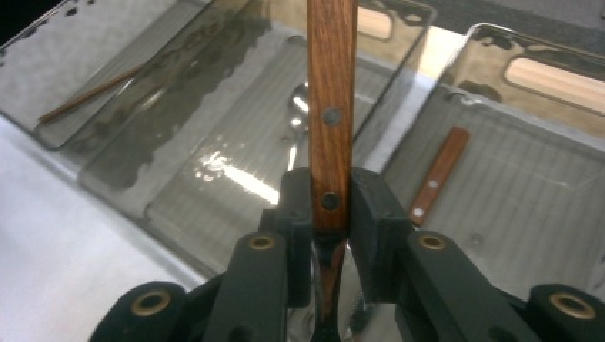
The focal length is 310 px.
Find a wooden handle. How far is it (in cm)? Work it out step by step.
Position in the image: (330, 14)
Edge pixels: (310, 115), (352, 116)
Span in the image = sqrt((352 - 310)^2 + (116 - 115)^2) = 42 px
True span ≈ 1.1 cm
Distance = focal length * true span / span in the image = 310 * 1.1 / 42 = 8.1 cm
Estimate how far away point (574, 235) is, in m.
0.233
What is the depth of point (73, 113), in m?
0.342
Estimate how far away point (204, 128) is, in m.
0.304
